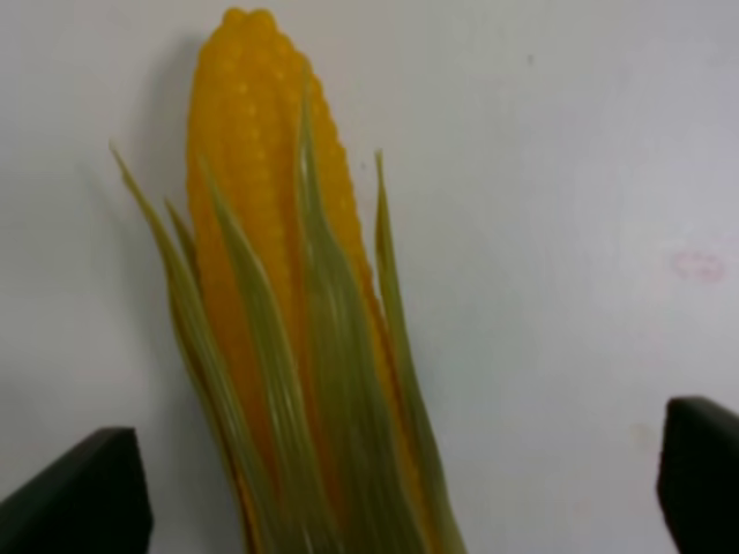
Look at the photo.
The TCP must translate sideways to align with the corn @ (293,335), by 1.9 cm left.
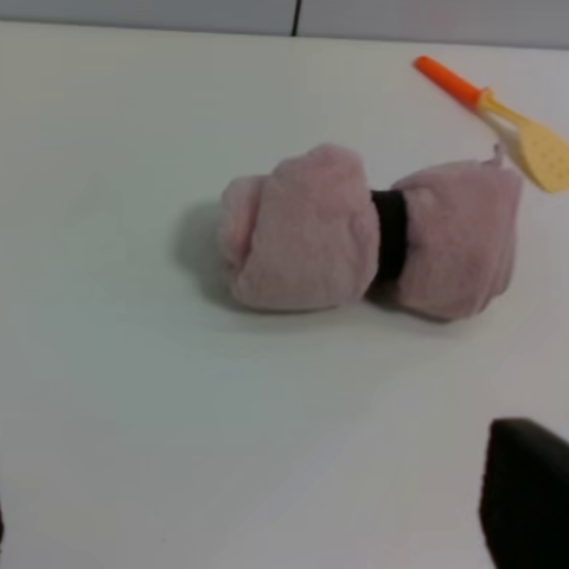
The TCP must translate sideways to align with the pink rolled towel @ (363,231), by 10.0 cm right.
